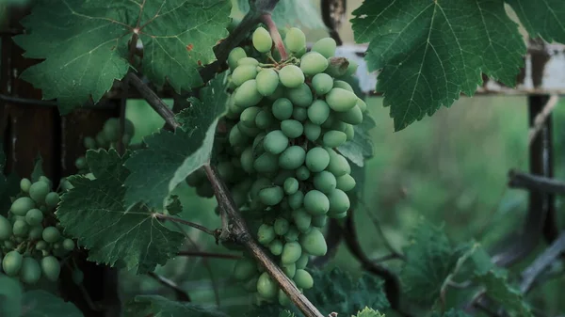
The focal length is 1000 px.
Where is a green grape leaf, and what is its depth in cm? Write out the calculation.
Position in the image: (176, 149)
Edge pixels: (128, 206), (225, 76)
Size in pixels = sqrt((225 - 128)**2 + (206 - 76)**2) = 162 px
Real size ~ 11.2 cm
Depth = focal length * real size / size in pixels = 1000 * 11.2 / 162 = 69.1 cm
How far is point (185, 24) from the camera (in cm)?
76.8
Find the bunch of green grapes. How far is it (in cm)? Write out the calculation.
Position in the image: (287, 151)
Edge pixels: (278, 300), (295, 29)
Size in pixels = sqrt((295 - 278)**2 + (300 - 29)**2) = 272 px
Real size ~ 19.8 cm
Depth = focal length * real size / size in pixels = 1000 * 19.8 / 272 = 72.8 cm
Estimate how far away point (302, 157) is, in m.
0.71
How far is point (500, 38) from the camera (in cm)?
79.5
